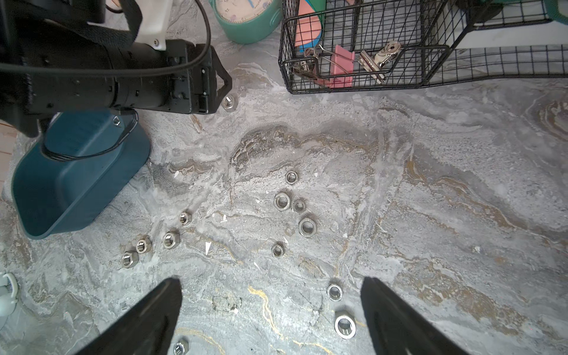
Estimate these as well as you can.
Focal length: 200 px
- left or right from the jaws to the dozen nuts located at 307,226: right
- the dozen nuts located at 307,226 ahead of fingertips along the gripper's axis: 16.0 cm
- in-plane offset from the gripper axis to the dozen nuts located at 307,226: right 4.7 cm / down 9.9 cm
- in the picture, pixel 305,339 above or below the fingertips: below
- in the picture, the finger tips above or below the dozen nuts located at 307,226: below
